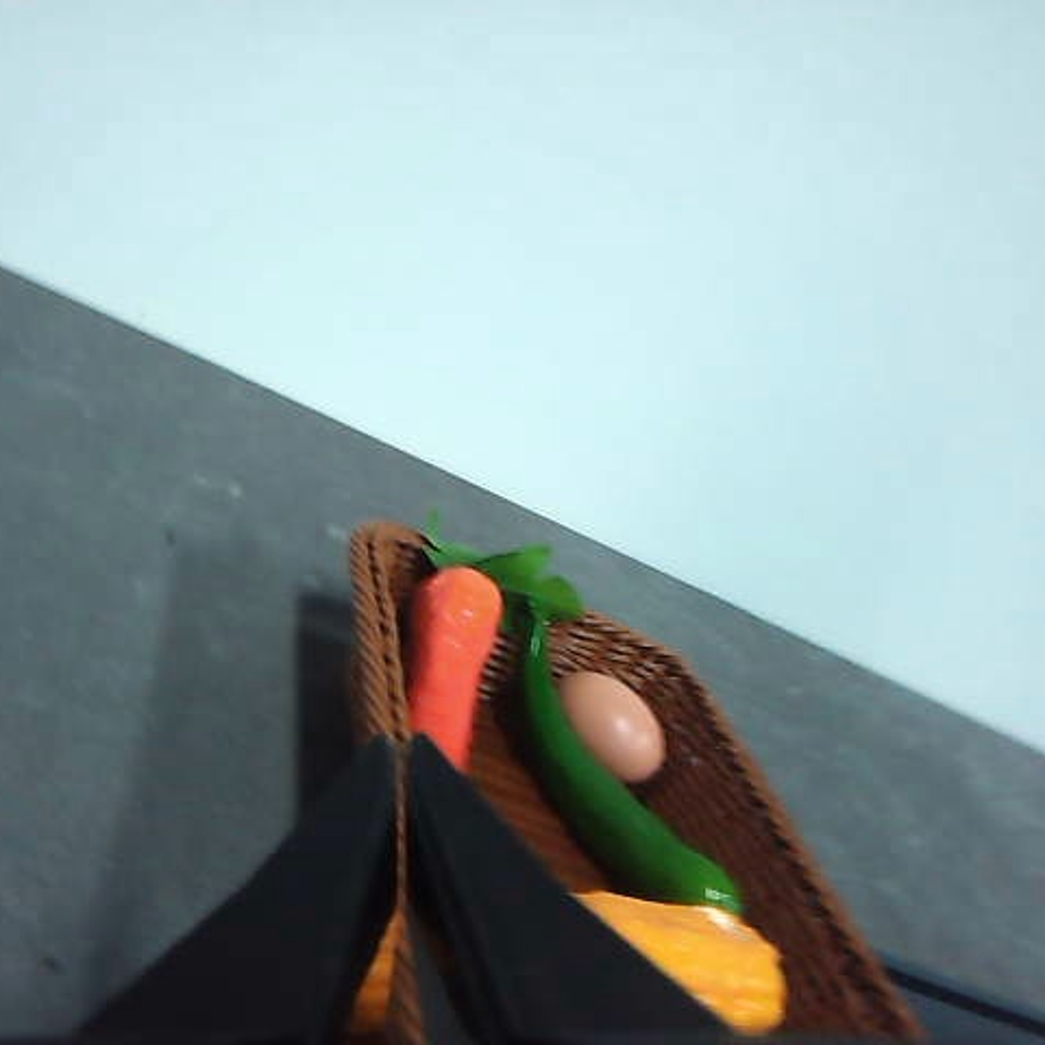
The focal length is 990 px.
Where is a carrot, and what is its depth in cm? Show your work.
Location: (456, 615)
Endpoints: (413, 656), (481, 672)
Size in the image = √((481 - 413)² + (672 - 656)²) = 70 px
Real size ≈ 2.9 cm
Depth = focal length · real size / size in the image = 990 · 2.9 / 70 = 41.0 cm
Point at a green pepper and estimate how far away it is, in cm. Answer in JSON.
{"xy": [638, 850], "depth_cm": 38.6}
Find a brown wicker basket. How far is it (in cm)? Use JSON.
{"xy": [712, 784], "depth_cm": 44.0}
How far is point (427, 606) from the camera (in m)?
0.42
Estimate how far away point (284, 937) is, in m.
0.08
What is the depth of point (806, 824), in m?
0.58
